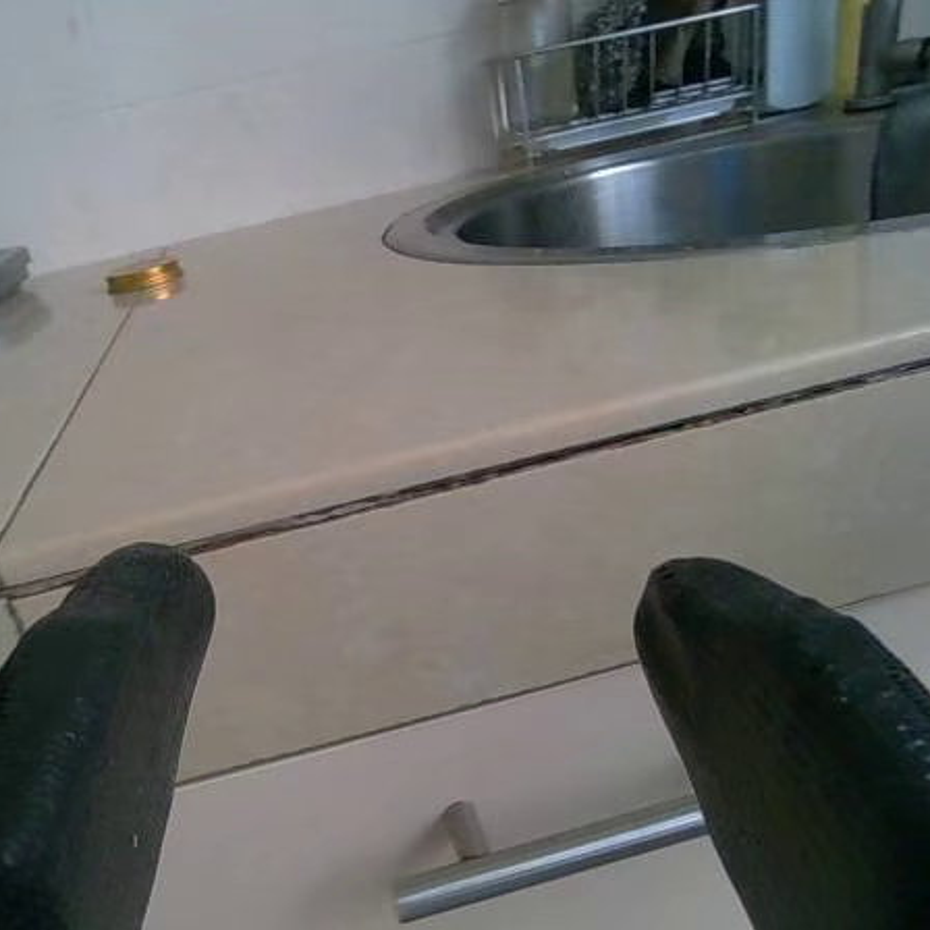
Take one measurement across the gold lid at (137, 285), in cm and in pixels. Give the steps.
Physical span ≈ 4.9 cm
Opposite edges: (111, 294), (182, 271)
Span in pixels = √((182 − 111)² + (294 − 271)²) = 75 px
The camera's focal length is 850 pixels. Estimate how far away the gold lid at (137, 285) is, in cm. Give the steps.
Distance from the camera = focal length × physical span ÷ span in pixels = 850 × 4.9 ÷ 75 = 55.5 cm
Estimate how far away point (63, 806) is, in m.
0.06
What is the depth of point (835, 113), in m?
0.68
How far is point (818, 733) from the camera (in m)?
0.07
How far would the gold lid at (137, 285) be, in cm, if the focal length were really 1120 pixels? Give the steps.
Distance from the camera = focal length × physical span ÷ span in pixels = 1120 × 4.9 ÷ 75 = 73.2 cm
